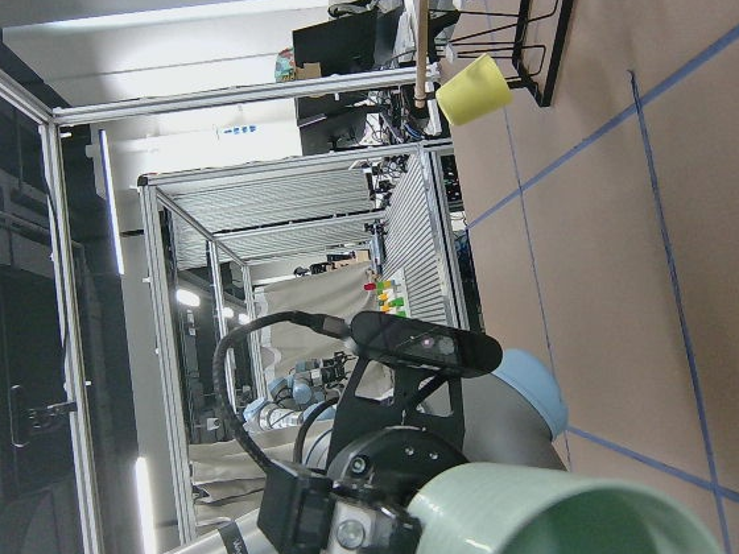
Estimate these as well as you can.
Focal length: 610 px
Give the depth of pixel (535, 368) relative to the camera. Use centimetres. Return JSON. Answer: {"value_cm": 44.6}
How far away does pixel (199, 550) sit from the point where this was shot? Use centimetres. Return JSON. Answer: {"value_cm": 68.5}
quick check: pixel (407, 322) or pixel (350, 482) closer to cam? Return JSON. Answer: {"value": "pixel (350, 482)"}
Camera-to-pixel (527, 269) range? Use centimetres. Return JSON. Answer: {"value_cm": 107.5}
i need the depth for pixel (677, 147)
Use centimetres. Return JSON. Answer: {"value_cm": 58.2}
